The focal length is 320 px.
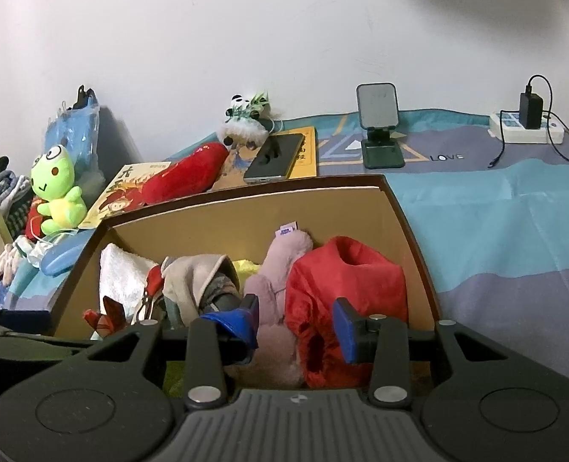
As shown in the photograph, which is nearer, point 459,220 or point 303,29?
point 459,220

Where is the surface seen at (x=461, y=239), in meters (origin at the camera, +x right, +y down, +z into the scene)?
(0.209, 0.010, 0.333)

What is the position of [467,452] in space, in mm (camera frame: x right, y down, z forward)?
(32, 40, 39)

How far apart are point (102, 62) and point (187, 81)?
0.233 m

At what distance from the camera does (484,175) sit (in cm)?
40.6

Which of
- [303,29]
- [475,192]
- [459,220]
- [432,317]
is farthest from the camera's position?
[303,29]

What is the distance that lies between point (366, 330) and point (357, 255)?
16.7 cm

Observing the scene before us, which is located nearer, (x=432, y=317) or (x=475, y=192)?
(x=432, y=317)

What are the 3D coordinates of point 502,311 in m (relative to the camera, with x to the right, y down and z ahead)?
(0.213, 0.081, 0.249)

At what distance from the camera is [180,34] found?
0.522 m

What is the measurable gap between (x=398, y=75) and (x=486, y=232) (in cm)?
36.1

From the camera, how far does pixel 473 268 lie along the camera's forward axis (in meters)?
0.296

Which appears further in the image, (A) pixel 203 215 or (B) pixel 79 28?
(B) pixel 79 28

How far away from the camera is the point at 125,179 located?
60.8 cm

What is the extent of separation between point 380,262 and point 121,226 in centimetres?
27.6

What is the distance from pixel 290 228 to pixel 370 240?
0.087 metres

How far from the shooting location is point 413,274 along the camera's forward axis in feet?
0.703

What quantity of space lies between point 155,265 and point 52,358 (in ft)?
0.654

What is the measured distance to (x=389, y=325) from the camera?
0.094 m

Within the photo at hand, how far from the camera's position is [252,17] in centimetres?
49.0

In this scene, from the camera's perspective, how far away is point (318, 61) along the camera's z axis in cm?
53.5

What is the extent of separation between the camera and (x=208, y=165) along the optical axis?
1.730 ft

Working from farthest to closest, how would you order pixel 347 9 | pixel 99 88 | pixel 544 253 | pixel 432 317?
1. pixel 99 88
2. pixel 347 9
3. pixel 544 253
4. pixel 432 317
